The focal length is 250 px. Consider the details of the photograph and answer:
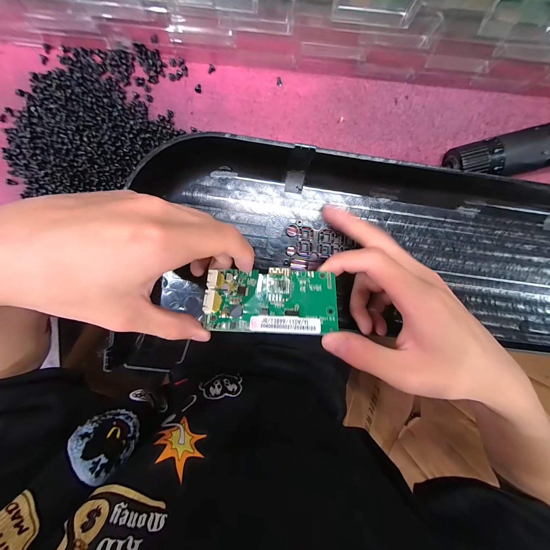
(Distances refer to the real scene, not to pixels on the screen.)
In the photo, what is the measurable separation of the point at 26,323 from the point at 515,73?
42.3 centimetres

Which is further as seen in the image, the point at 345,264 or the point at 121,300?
the point at 345,264

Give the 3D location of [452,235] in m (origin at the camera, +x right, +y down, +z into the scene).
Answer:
(0.163, -0.036, 0.233)

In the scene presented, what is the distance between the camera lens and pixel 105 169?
0.204 meters

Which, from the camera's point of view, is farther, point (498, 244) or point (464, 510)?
point (464, 510)

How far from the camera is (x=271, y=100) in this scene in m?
0.214

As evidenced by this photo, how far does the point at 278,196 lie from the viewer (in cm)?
22.1

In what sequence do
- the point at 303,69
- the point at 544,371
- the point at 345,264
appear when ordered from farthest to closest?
the point at 544,371 → the point at 303,69 → the point at 345,264

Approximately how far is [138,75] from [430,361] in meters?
0.303

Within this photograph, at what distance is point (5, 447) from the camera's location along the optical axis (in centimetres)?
18.5

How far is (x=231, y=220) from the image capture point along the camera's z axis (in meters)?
0.223

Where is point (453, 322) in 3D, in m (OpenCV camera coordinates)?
(0.110, 0.029, 0.156)

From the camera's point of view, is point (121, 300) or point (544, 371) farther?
point (544, 371)

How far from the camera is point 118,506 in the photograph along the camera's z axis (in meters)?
0.200

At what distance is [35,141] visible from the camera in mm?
197

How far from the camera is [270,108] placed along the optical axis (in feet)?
0.706

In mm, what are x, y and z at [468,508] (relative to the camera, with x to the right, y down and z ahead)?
(197, 238, 259)

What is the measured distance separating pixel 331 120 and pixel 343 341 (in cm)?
18.4

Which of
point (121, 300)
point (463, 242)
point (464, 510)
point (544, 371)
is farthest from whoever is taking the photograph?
point (544, 371)

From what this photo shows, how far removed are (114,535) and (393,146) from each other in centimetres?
38.2

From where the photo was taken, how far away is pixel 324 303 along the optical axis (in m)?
0.184

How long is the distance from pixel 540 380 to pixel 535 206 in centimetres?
30.6

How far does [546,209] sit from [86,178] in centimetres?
39.4
